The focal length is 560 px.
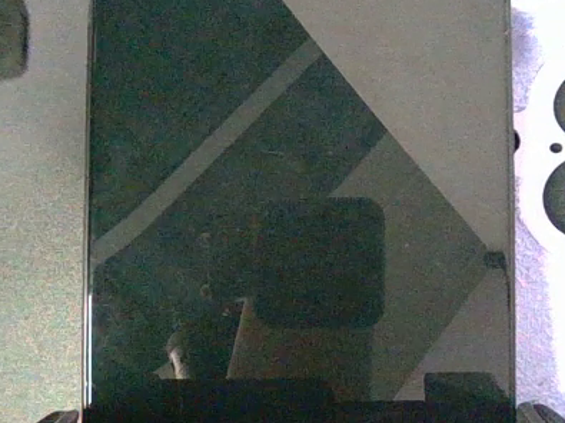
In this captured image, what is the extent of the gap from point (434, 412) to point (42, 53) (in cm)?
14.9

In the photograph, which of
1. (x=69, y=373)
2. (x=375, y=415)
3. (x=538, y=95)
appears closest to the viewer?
(x=375, y=415)

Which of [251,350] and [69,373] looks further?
[69,373]

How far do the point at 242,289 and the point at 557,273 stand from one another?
57 millimetres

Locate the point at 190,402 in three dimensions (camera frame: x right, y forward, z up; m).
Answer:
(-0.015, 0.088, -0.031)

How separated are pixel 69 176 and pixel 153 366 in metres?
0.085

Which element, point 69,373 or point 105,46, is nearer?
point 105,46

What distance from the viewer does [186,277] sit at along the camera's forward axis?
3.61 inches

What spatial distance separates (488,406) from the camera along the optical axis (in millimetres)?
85

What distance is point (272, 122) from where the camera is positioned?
0.094 meters

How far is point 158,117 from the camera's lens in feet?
0.313

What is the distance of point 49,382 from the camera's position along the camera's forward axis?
0.486 feet

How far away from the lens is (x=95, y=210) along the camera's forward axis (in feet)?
0.309

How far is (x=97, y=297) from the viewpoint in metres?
0.092

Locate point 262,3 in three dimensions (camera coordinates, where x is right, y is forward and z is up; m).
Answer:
(-0.003, 0.097, 0.035)

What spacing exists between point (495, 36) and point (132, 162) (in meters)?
0.064

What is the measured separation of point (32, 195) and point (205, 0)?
9.2 centimetres

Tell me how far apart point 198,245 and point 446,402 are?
47 mm

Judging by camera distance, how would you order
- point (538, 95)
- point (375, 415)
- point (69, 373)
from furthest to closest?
point (69, 373) > point (538, 95) > point (375, 415)

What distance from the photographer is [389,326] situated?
0.289ft

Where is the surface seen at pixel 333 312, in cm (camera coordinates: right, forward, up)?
(0.8, 8.9, -1.6)

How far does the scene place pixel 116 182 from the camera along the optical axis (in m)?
0.094

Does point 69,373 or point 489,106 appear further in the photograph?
point 69,373
